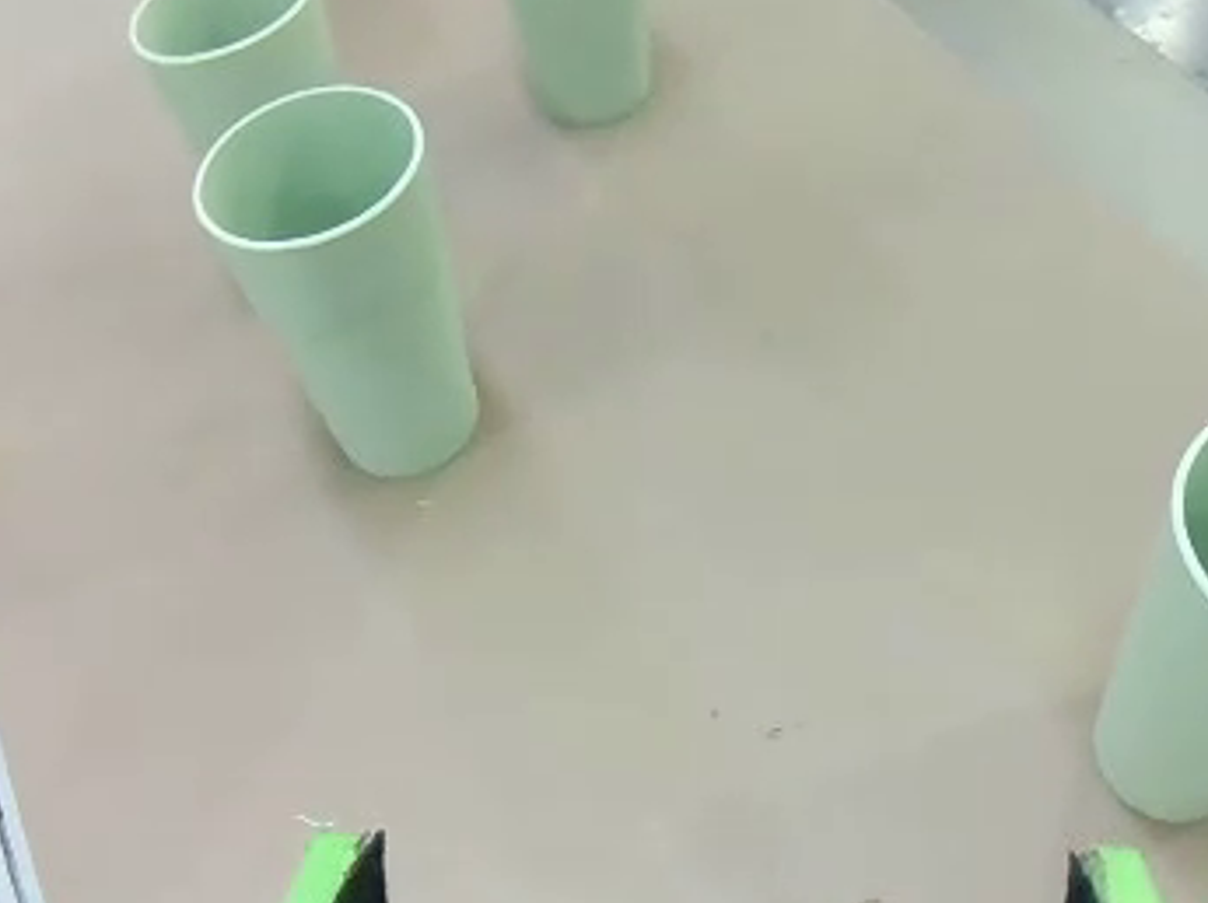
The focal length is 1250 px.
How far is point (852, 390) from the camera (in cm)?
55.8
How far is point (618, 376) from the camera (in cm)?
57.5
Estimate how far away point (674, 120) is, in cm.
67.2
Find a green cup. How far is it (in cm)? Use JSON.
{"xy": [302, 197], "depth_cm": 48.8}
